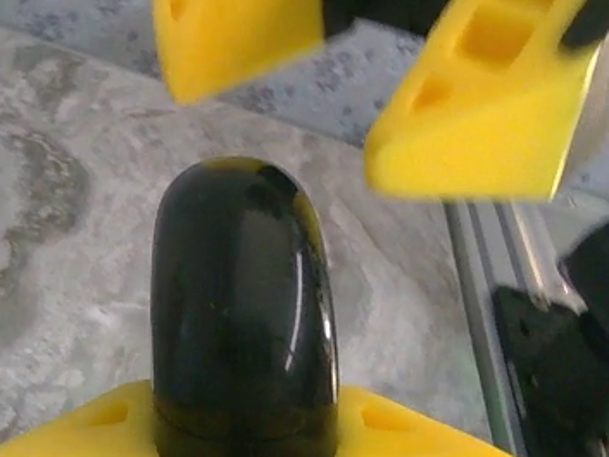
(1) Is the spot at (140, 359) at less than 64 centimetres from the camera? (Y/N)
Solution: Y
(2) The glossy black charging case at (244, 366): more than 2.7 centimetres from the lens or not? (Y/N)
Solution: Y
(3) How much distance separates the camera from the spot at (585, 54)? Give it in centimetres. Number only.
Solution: 10.9
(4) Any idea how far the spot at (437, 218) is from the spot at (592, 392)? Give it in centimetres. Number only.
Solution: 20.6
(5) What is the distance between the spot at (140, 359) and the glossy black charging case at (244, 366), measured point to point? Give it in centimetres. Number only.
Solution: 32.7
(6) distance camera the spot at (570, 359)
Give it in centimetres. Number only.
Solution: 44.3
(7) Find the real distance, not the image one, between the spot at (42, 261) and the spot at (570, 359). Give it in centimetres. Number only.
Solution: 33.0
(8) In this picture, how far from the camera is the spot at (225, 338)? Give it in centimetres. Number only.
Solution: 6.7
